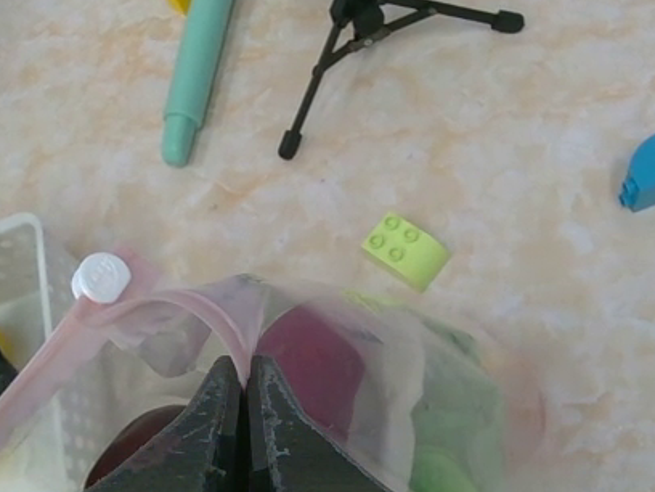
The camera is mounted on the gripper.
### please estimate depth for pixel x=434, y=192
Approx. 0.495 m

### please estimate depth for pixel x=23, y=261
Approx. 0.501 m

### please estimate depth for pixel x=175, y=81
Approx. 0.557 m

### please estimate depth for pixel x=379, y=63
Approx. 0.552 m

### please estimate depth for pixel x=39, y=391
Approx. 0.201 m

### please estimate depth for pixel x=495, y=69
Approx. 0.524 m

